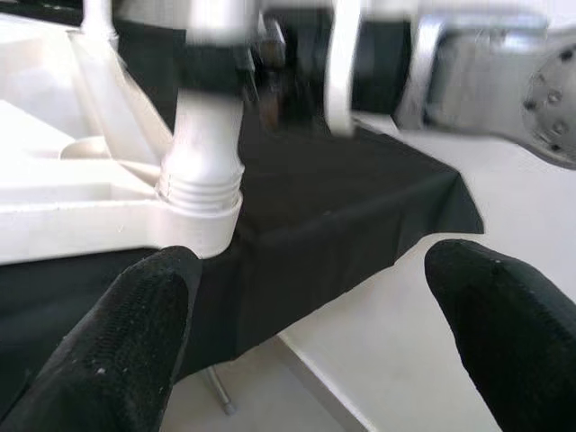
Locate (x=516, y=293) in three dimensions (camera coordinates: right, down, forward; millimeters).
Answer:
(43, 15, 70)

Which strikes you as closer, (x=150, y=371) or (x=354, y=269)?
(x=150, y=371)

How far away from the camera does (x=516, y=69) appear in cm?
15.2

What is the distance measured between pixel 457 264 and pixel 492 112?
0.11m

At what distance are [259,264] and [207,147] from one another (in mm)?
129

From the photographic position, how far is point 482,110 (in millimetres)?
165

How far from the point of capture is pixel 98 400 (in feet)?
0.18

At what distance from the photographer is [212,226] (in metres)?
0.27

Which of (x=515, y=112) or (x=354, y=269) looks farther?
(x=354, y=269)

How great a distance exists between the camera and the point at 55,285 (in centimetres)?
21.9

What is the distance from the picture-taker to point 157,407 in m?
0.07

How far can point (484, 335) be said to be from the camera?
7.8 centimetres

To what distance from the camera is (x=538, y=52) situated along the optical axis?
0.482ft

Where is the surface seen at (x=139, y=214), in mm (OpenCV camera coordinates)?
(-101, 0, 246)

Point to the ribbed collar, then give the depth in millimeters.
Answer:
(202,189), 252 millimeters

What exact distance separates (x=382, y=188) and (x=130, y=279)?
1.429ft

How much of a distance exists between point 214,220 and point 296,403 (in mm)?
760

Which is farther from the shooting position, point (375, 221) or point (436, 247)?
point (375, 221)
